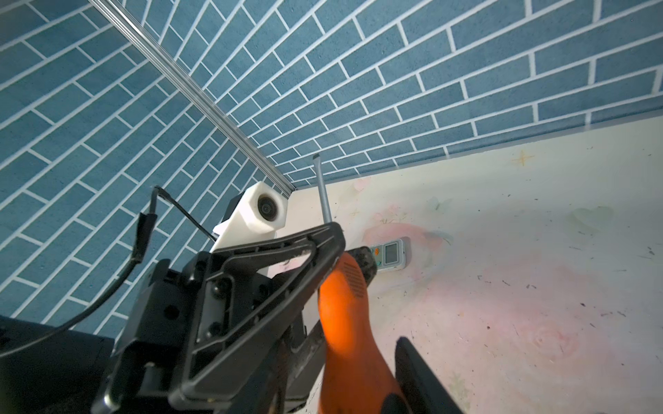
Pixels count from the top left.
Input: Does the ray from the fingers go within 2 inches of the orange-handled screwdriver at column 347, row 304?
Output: Yes
